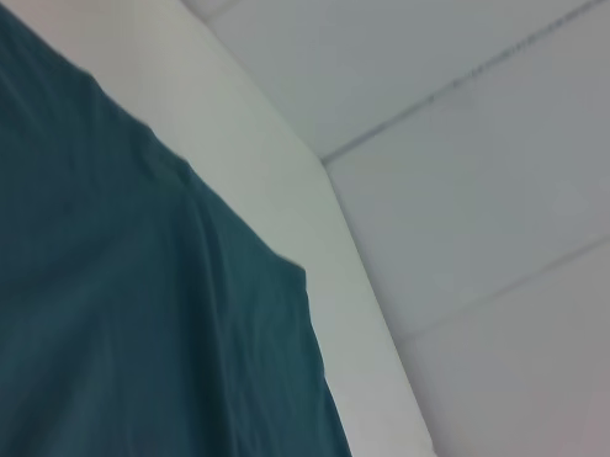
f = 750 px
<question>Which one is farther, camera-wise: the pale tiled floor near <542, 104> or the spot at pixel <187, 328>?</question>
<answer>pale tiled floor near <542, 104></answer>
<question>How far does the spot at pixel <382, 180> lie from the point of view of this shot? I need it in centimetres.</question>
<answer>129.5</answer>
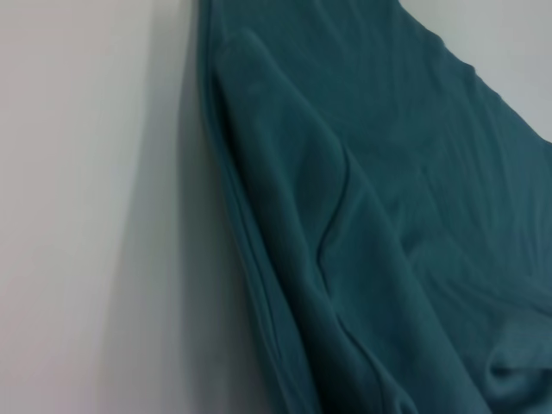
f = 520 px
<question>Which one is farther, camera-wise: the spot at pixel <457, 170> or the spot at pixel <61, 171>?</question>
<answer>spot at pixel <457, 170></answer>
<question>How far does the bare bench near <86, 216> lie from the point of view of this shot? I need it in centimetres.</question>
<answer>19.3</answer>
